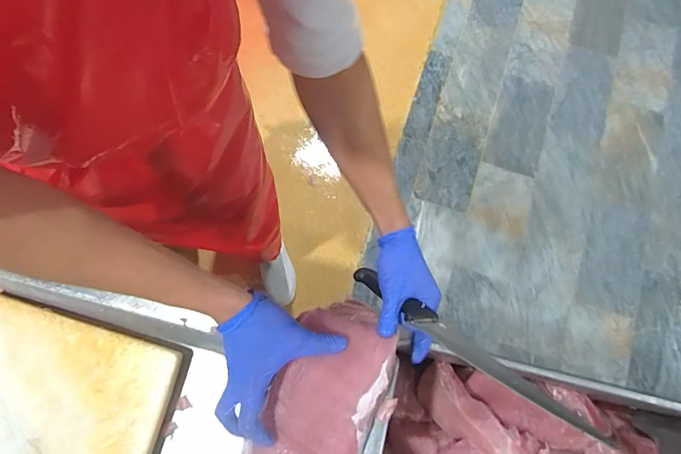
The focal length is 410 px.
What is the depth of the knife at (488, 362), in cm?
46.2
